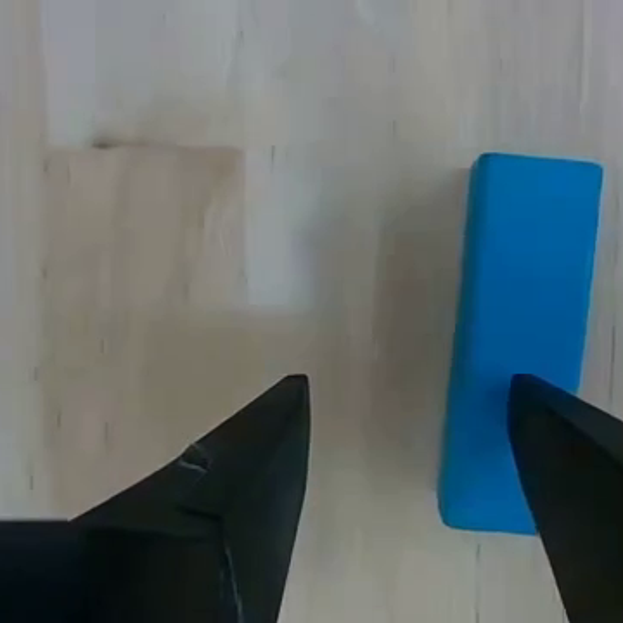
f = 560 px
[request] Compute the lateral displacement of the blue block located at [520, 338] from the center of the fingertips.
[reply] Right: 1.8 centimeters
